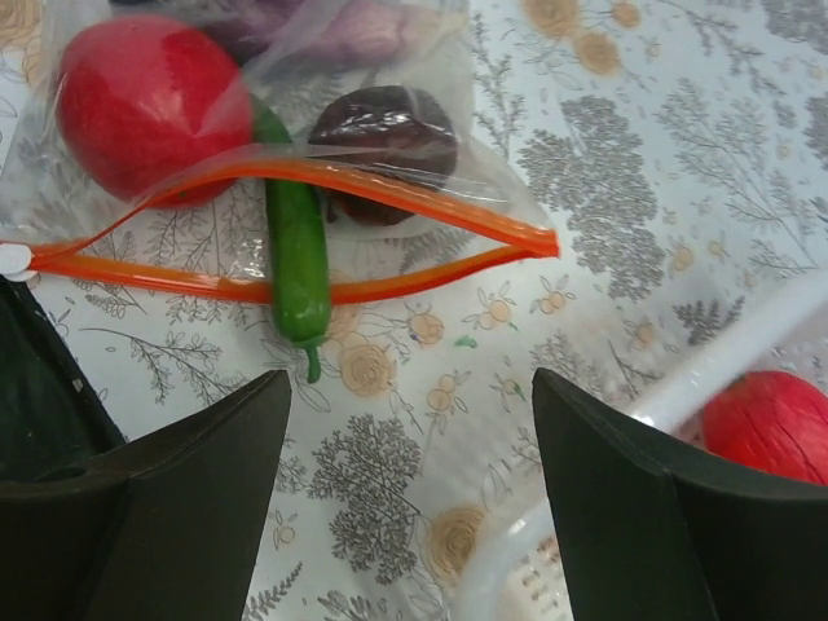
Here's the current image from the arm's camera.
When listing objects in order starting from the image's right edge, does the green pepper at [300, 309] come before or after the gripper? after
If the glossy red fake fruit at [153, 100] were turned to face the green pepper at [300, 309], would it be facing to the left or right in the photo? right
